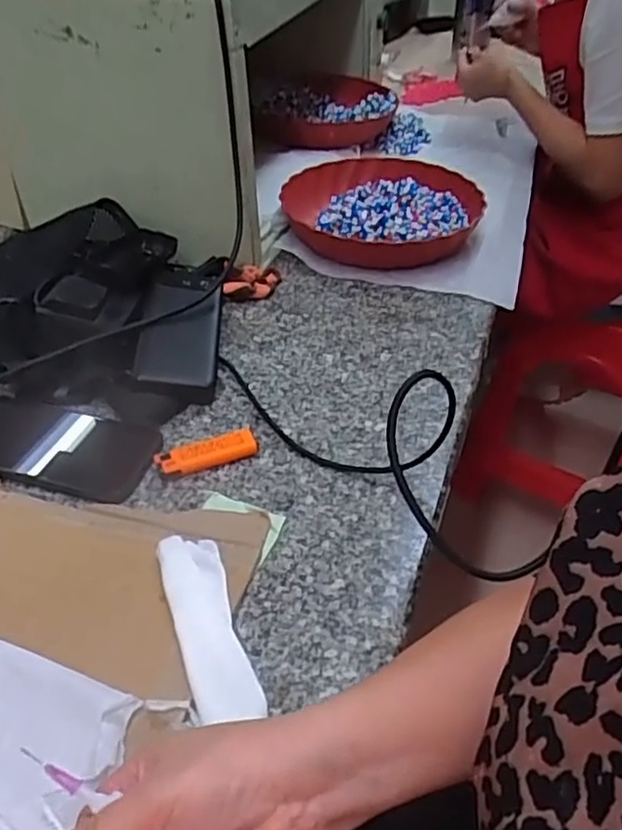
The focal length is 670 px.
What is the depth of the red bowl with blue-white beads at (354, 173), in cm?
84.2
